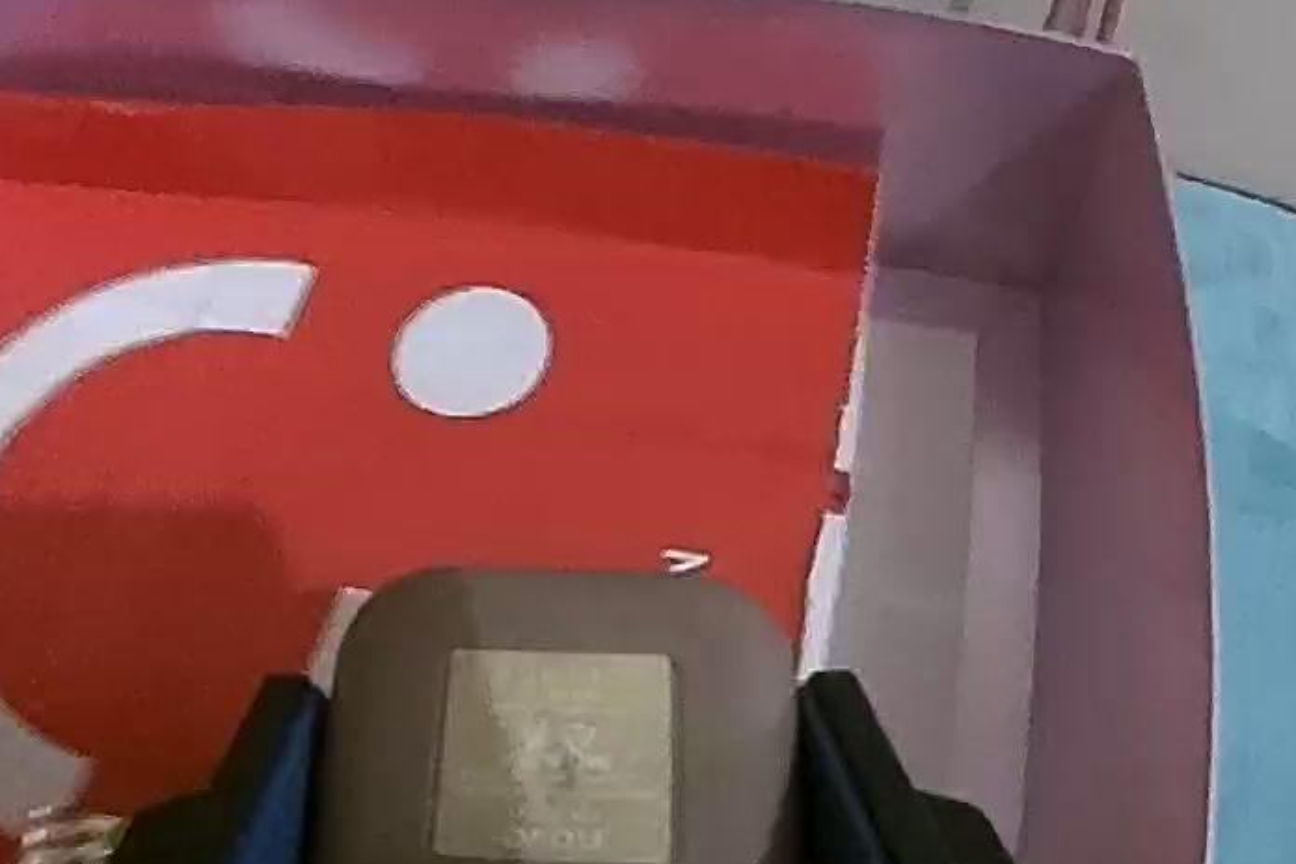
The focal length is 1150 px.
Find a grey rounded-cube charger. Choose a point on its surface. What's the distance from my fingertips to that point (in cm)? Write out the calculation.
Where the fingertips would meet: at (565, 726), depth ≈ 12.9 cm
Grey rounded-cube charger: at (555, 769), depth ≈ 10.5 cm
Forward = object depth - fingertip depth = 10.5 - 12.9 = -2.4 cm
Right of the fingertips ≈ -0.1 cm
Down from the fingertips ≈ -0.2 cm
Straight-line distance = √(forward² + right² + down²) = √((-2.4)² + (-0.1)² + (-0.2)²) = 2.4 cm
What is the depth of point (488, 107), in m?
0.234
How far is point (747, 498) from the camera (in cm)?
20.8
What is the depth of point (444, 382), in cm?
23.0
